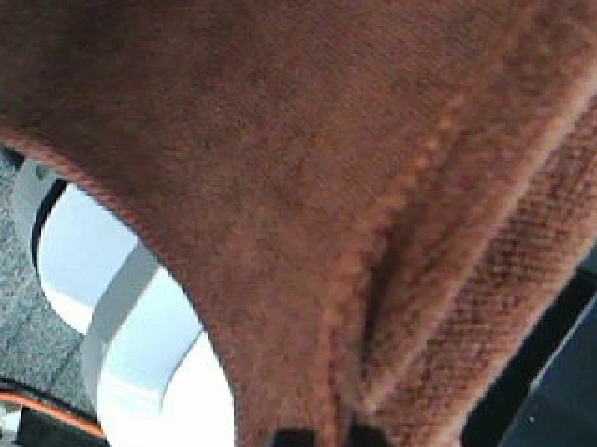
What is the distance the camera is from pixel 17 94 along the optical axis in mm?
184

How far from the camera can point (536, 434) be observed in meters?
0.317

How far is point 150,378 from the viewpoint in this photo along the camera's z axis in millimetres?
459

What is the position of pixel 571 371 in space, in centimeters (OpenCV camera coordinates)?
(9.5, 5.1, 31.7)

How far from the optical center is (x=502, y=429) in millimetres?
314

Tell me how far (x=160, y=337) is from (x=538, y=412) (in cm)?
20.4

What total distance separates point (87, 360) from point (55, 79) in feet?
1.033

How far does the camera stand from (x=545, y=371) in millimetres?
312

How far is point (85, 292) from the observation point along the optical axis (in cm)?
59.1

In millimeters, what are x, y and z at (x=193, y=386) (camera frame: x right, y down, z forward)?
(-53, 82, 465)

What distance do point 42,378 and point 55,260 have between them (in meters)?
0.425

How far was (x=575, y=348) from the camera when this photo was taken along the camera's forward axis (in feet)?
1.032

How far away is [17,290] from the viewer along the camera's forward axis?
949 millimetres

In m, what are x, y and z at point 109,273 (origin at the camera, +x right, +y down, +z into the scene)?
(-0.118, 0.032, 0.582)

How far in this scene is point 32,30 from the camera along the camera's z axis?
0.187m
